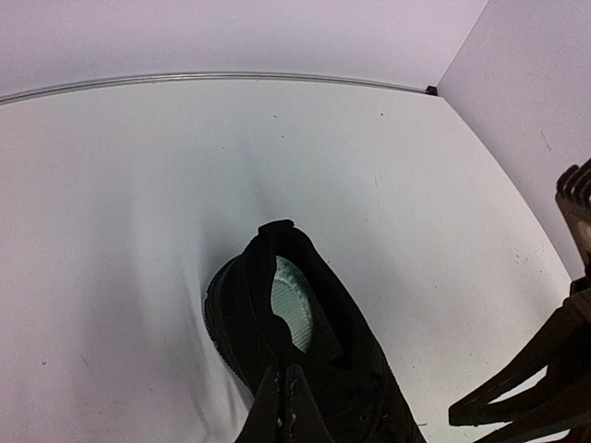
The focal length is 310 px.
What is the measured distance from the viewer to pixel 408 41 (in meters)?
0.565

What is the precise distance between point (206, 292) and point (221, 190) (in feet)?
0.379

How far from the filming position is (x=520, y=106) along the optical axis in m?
0.510

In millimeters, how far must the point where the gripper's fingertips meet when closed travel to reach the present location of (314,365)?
72

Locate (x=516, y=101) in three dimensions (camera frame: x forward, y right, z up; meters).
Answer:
(0.515, 0.486, 0.243)

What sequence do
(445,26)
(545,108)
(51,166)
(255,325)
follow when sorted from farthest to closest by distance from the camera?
(445,26), (545,108), (51,166), (255,325)

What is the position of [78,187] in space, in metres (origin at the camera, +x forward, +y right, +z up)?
(0.283, -0.222, 0.030)

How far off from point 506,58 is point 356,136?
1.435ft

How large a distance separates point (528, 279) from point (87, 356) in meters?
0.565

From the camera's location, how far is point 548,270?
1.348ft

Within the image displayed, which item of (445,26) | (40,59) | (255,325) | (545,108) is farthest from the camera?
(445,26)

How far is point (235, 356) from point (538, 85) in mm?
702

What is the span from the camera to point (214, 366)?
0.227 meters

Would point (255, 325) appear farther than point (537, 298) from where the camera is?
No

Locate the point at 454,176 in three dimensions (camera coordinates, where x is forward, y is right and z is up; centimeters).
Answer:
(47.1, 27.8, 6.5)

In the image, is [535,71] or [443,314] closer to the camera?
[443,314]

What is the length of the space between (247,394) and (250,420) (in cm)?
18.4

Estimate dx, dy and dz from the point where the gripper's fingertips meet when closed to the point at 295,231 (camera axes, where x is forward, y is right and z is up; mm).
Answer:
(91, 5, 43)

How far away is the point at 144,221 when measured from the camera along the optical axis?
0.933ft

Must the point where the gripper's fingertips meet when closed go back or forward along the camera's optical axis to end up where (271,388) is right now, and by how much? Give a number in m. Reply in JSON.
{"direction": "back", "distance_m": 0.017}

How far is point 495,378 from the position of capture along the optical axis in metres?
0.112

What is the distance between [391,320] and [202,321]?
0.591ft

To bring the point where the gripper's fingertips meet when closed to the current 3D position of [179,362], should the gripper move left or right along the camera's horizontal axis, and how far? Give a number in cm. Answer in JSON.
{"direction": "left", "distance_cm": 8.6}

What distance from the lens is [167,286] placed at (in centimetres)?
25.5

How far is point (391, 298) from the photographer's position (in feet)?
1.004

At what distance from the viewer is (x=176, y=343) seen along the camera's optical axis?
0.229 meters
